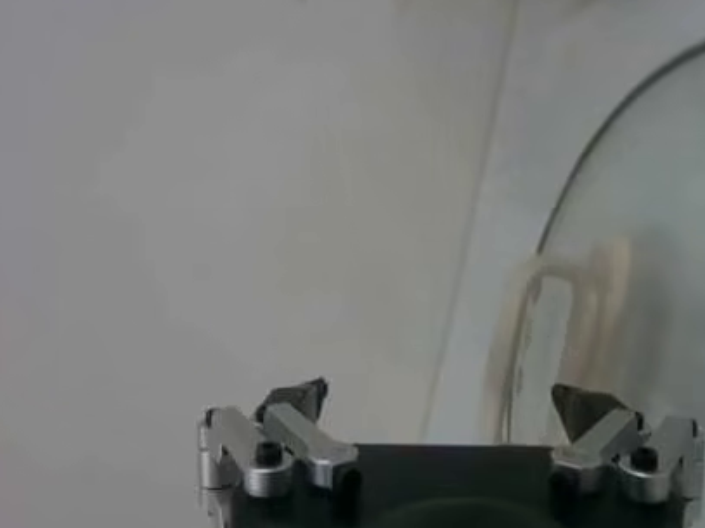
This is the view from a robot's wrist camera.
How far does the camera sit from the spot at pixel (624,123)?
about 0.303 m
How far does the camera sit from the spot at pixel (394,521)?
about 0.131 m
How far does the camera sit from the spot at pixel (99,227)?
about 0.559 m
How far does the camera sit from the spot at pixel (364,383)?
about 0.593 m
